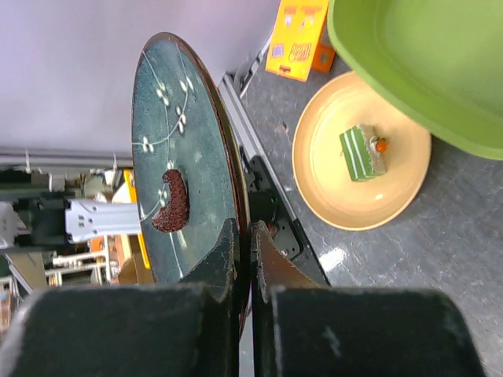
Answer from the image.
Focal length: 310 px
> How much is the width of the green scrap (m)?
0.036 meters
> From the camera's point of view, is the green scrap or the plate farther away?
the green scrap
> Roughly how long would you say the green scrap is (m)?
0.066 meters
